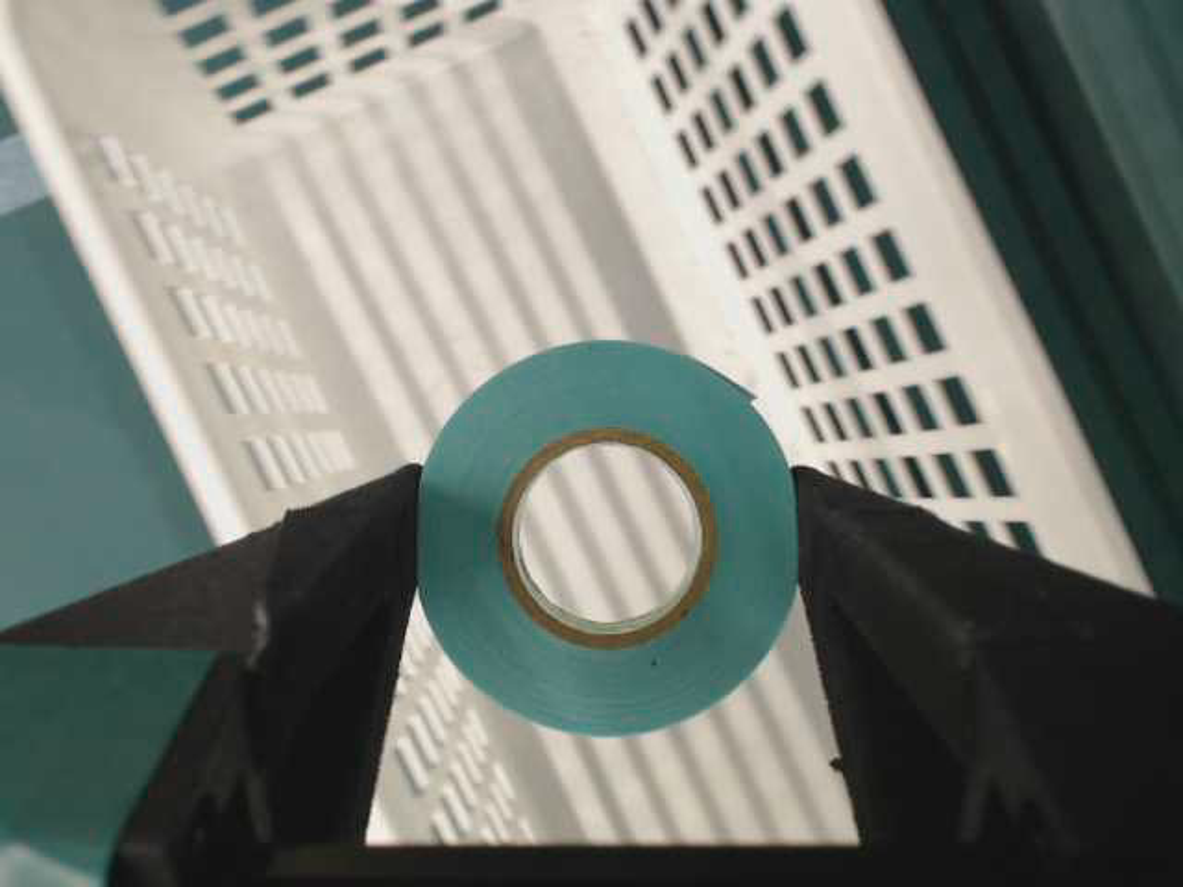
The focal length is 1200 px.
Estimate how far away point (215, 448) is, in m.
0.203
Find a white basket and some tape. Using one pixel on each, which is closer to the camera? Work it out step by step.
White basket: pixel (370, 241), depth ~ 32.0 cm
Tape: pixel (610, 675), depth ~ 15.7 cm
Depths: 15.7 < 32.0
Closer to the camera: tape
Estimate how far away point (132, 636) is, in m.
0.092
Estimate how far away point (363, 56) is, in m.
0.310
